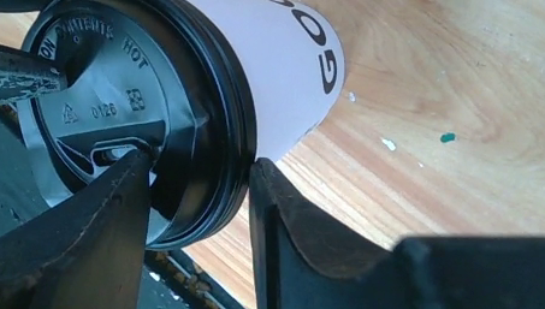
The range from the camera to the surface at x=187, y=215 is 6 inches.
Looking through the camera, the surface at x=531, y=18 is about 8 inches away.
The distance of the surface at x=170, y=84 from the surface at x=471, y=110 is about 5 inches.
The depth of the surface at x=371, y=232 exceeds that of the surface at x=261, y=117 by 4 inches.
